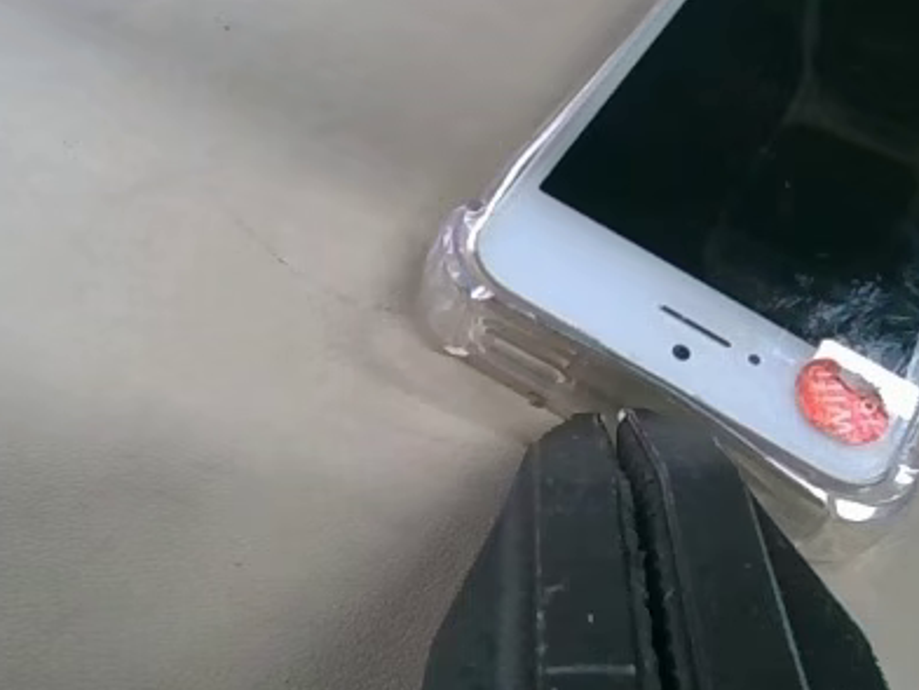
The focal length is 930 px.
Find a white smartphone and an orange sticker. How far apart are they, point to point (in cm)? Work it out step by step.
White smartphone: pixel (749, 210), depth ≈ 12.1 cm
Orange sticker: pixel (842, 404), depth ≈ 10.8 cm
Difference in the image plane ≈ 2.7 cm
Depth difference = 12.1 - 10.8 = 1.3 cm
Total distance = √(difference in the image plane² + depth difference²) = √(2.7² + 1.3²) = 3.0 cm
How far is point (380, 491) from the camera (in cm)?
9.4
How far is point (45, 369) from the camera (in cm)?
9.2
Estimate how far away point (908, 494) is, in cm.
10.6
